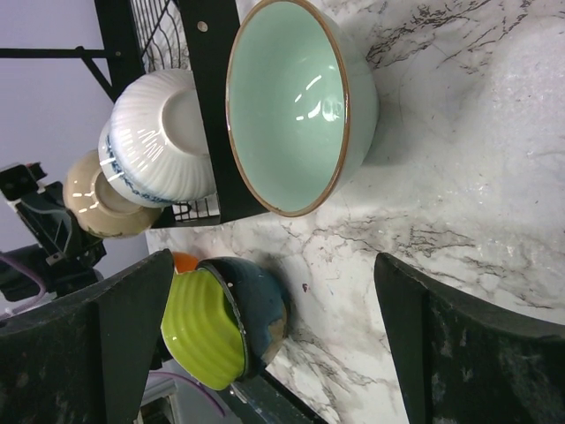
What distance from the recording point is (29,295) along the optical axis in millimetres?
493

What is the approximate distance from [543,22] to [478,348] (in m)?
0.143

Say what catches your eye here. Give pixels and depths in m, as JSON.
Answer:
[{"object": "teal bowl", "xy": [282, 97], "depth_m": 0.239}]

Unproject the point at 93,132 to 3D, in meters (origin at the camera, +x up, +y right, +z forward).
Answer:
(0.196, -0.458, 0.818)

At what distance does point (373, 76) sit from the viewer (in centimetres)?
21.2

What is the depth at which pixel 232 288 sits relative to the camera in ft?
0.982

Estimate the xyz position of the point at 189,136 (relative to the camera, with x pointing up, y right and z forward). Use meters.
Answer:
(0.060, -0.074, 0.266)

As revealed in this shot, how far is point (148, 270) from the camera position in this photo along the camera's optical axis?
0.125 metres

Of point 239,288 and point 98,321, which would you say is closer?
point 98,321

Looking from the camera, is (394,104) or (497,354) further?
(394,104)

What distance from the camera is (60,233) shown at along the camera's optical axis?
1.427 ft

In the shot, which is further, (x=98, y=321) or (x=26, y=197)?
(x=26, y=197)

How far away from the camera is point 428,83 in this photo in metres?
0.185

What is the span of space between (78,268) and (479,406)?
0.580 m

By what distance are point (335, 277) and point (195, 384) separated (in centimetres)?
61.1

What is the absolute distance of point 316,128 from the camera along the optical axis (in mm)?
241

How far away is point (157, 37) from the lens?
0.510 m

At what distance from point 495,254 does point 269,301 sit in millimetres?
196
